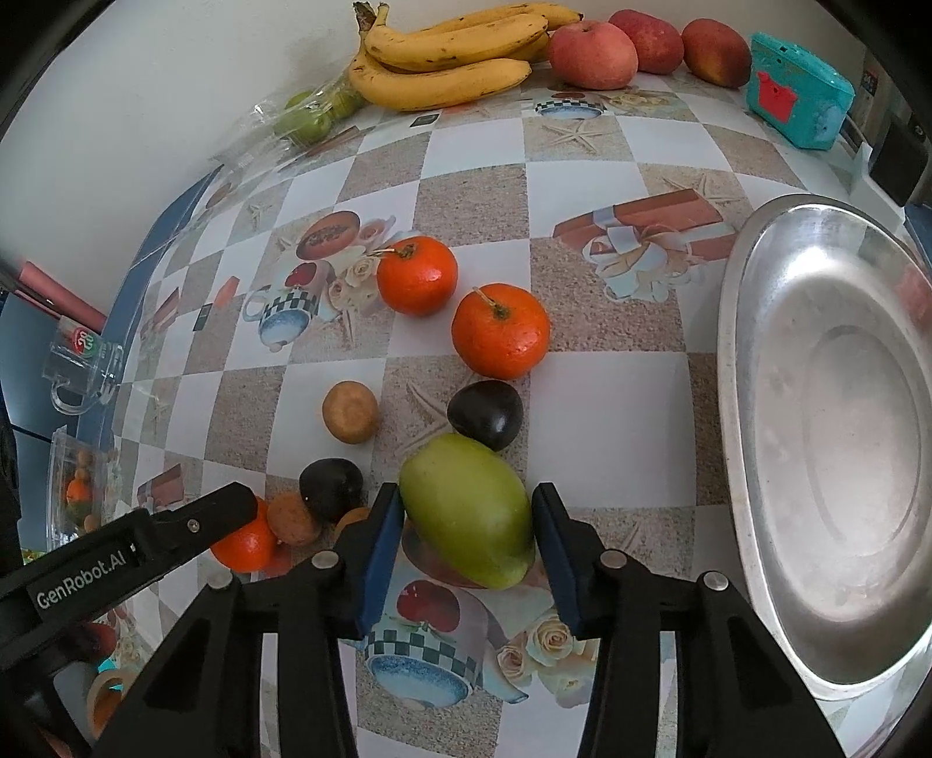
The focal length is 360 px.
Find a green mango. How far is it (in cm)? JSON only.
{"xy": [467, 504], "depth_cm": 9.8}
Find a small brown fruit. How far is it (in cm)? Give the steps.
Pixel: (350, 406)
Edges: (350, 381), (350, 444)
Span in the image = 444 - 381 = 63 px
Actual span ≈ 2.6 cm
Distance from the camera = focal length * actual span / span in the image = 360 * 2.6 / 63 = 14.9 cm
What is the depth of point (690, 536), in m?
0.10
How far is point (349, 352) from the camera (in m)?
0.17
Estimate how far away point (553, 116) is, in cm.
18.4
